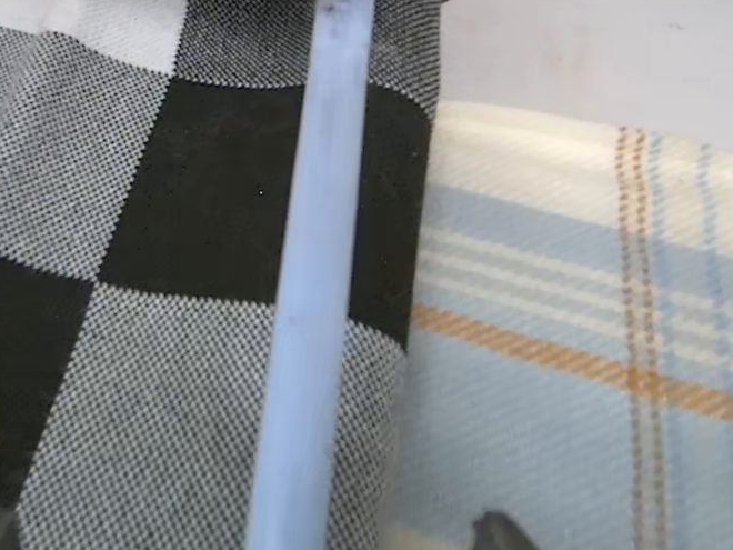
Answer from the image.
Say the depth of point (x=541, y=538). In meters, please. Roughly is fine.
0.22
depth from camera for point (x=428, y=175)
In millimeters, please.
263
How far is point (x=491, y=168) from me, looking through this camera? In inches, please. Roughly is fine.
10
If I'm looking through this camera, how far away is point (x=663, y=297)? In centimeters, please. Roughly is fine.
25
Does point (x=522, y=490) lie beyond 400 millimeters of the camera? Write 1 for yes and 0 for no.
0
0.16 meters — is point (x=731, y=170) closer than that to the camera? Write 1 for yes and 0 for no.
0
